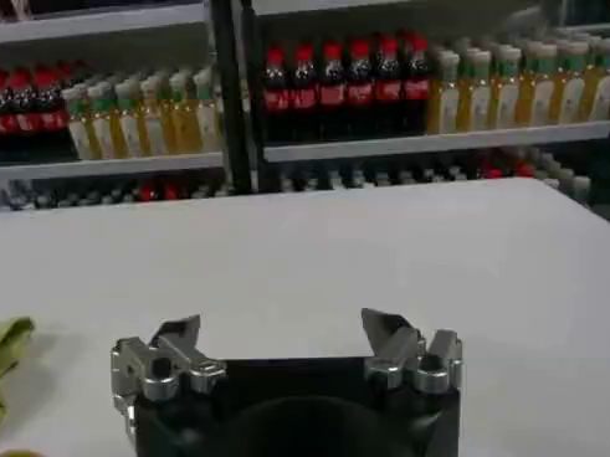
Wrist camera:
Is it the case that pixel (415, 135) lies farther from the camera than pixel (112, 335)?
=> Yes.
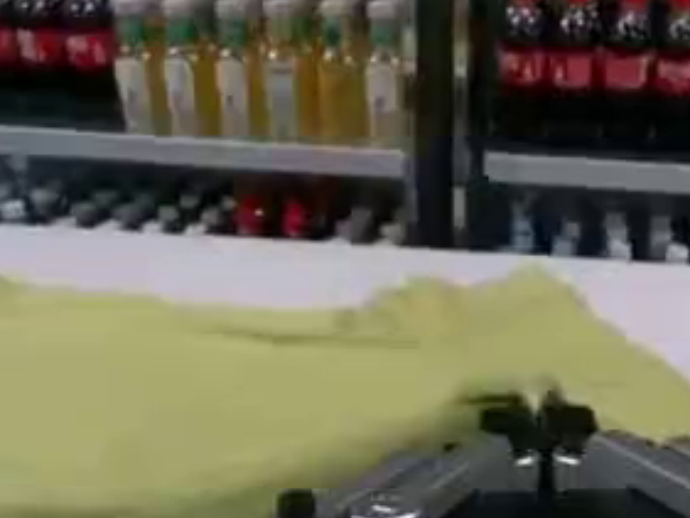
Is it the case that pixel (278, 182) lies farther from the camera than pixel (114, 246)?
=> Yes.
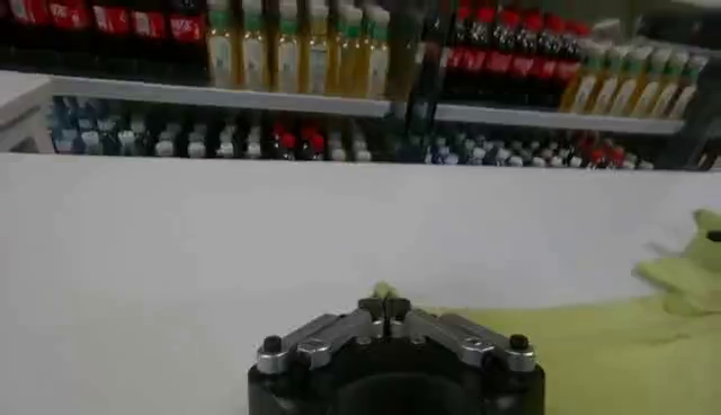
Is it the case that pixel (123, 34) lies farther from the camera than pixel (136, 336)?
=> Yes.
